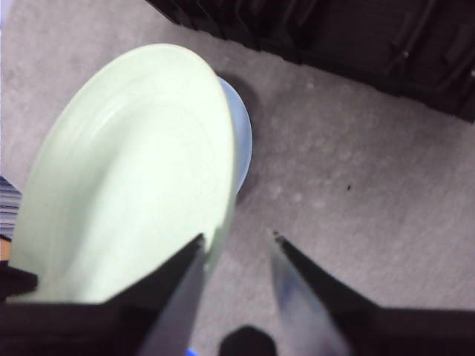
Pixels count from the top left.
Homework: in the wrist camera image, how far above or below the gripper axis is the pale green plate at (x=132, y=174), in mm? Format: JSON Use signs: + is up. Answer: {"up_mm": 4}
